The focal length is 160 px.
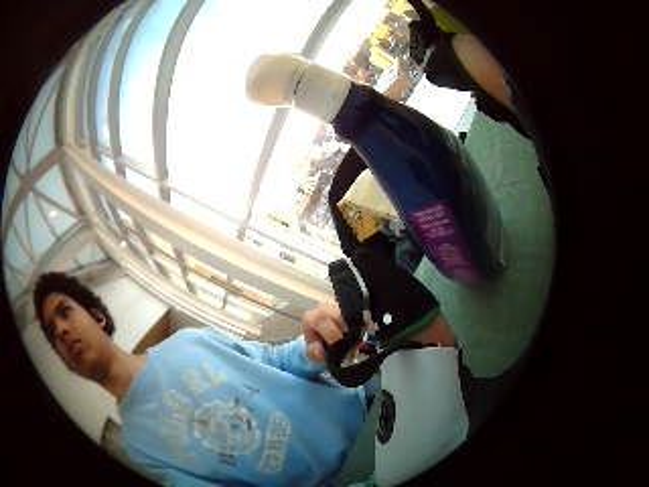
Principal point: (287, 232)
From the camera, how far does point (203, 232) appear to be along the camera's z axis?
1.429 m

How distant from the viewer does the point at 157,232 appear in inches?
50.58

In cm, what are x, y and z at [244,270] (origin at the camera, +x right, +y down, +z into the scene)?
(-37.1, 32.5, 129.8)

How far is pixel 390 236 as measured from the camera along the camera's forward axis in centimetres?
44.7

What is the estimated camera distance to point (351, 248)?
497mm

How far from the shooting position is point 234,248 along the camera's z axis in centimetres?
144.3

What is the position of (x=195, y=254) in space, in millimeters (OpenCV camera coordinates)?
(-859, 203, 1327)

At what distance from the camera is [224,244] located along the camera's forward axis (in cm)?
144.0

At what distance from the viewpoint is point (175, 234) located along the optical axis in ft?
4.097

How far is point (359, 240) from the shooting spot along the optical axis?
484 millimetres

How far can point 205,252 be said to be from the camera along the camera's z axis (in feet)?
4.209
